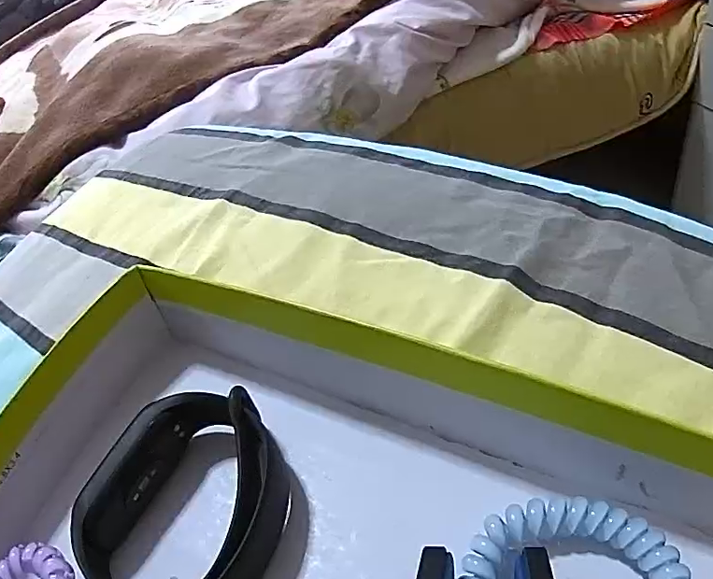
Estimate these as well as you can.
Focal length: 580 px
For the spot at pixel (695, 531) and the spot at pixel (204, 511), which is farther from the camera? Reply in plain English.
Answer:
Seen from the camera, of the spot at pixel (695, 531) and the spot at pixel (204, 511) the further one is the spot at pixel (204, 511).
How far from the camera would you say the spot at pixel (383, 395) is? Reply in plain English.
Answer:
From where the picture was taken, the spot at pixel (383, 395) is about 148 millimeters away.
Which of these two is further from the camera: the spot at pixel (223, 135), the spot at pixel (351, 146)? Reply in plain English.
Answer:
Measured from the camera, the farther of the spot at pixel (223, 135) and the spot at pixel (351, 146) is the spot at pixel (223, 135).
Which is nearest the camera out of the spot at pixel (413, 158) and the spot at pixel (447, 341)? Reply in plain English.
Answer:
Of the spot at pixel (413, 158) and the spot at pixel (447, 341), nearest the camera position is the spot at pixel (447, 341).
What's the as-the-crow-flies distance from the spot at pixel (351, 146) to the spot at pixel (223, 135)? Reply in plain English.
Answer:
Between the spot at pixel (351, 146) and the spot at pixel (223, 135), the distance is 90 millimeters.
